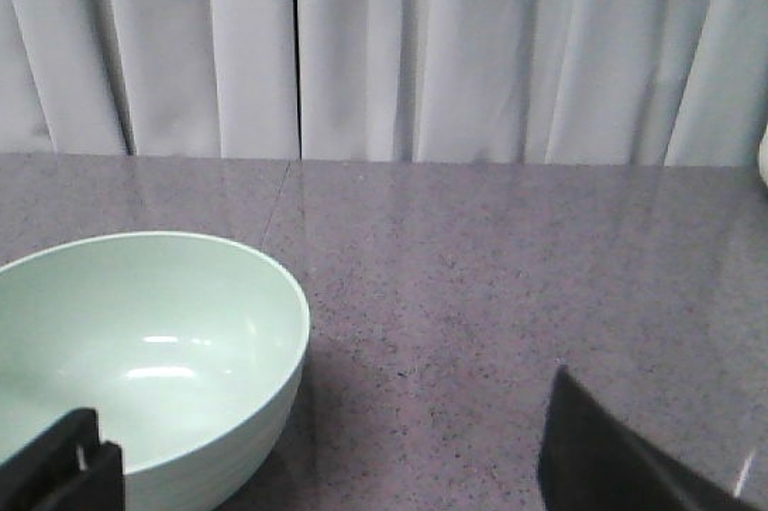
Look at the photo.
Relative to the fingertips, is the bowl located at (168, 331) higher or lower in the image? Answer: Higher
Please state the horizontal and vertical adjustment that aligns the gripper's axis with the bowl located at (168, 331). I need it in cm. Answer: 9.7 left; 12.6 down
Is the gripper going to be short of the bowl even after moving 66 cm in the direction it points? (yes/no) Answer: No
